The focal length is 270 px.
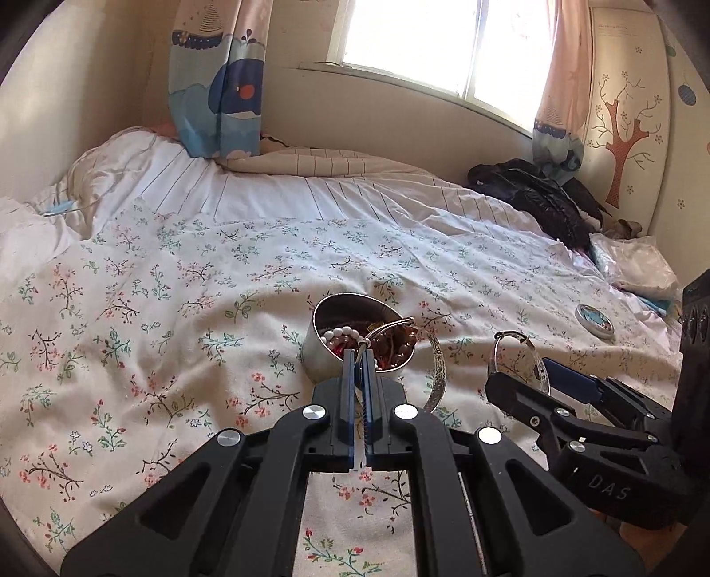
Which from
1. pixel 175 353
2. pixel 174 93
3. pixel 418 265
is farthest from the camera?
pixel 174 93

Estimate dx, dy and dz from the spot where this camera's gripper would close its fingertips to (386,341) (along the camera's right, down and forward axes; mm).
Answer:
(32, 14, 121)

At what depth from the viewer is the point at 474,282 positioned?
0.41 meters

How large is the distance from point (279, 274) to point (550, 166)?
151.3 cm

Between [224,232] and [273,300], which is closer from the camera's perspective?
[273,300]

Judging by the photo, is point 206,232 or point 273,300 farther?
point 206,232

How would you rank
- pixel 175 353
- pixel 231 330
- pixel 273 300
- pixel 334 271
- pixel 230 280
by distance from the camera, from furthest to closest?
pixel 334 271 → pixel 230 280 → pixel 273 300 → pixel 231 330 → pixel 175 353

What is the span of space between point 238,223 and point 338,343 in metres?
0.34

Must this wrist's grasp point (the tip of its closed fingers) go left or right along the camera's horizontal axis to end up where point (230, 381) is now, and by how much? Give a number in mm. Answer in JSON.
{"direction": "left", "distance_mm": 100}

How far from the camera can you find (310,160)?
81.0cm

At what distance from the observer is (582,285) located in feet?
1.70

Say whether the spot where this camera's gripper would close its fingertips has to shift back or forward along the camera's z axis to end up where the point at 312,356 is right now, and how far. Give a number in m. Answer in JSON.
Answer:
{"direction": "forward", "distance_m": 0.101}

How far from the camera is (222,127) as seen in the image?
2.274 ft

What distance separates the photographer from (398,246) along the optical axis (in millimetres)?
490

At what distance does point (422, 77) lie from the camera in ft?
3.28

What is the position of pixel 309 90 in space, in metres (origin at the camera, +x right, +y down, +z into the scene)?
(-0.167, -0.769, 0.845)

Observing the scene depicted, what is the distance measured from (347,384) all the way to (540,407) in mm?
93

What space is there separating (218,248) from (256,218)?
16.8cm

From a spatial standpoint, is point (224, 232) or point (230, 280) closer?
point (230, 280)

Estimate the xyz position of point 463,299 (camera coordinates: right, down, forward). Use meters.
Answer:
(0.147, 0.013, 0.344)

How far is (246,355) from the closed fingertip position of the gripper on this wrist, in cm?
13.5

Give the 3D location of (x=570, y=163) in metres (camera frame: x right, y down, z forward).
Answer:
(1.159, -0.670, 0.993)

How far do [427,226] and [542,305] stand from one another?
365 millimetres

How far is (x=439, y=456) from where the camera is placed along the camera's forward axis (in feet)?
0.19

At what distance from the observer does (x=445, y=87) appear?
1036 millimetres

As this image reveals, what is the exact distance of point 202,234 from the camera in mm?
397

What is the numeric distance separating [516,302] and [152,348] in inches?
19.27
